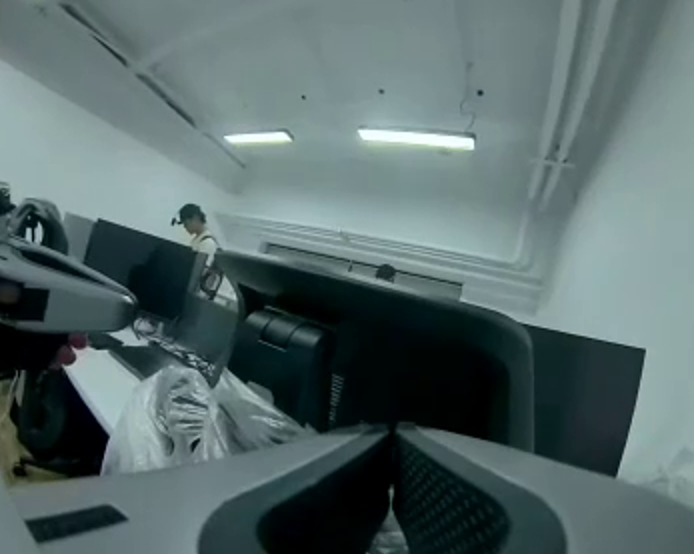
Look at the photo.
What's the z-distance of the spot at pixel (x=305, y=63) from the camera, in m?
2.937m

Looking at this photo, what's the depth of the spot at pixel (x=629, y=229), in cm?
117.8cm

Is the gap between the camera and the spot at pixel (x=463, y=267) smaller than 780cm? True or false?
True

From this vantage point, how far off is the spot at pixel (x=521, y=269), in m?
3.163m

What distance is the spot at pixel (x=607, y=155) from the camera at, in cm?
167.1cm

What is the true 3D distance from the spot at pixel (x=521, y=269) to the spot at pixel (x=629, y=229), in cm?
206.5cm

